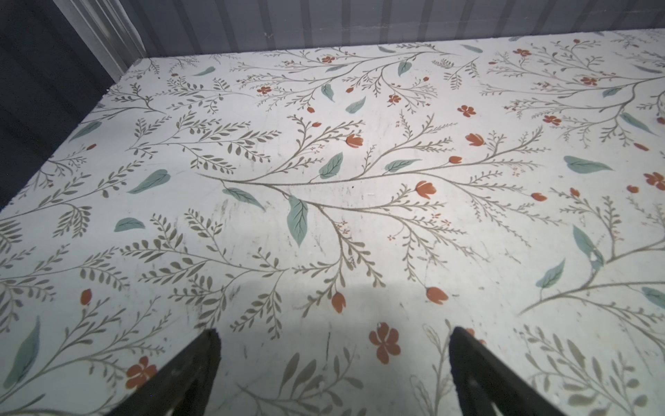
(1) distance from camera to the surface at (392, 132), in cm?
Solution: 21.6 centimetres
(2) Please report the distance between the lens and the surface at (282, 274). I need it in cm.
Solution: 14.7 centimetres
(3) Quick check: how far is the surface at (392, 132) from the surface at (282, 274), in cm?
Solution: 15.2 centimetres
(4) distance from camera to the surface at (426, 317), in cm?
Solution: 13.0 centimetres
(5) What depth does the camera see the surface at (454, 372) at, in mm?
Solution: 90 millimetres
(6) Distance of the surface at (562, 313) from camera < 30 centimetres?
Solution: Yes
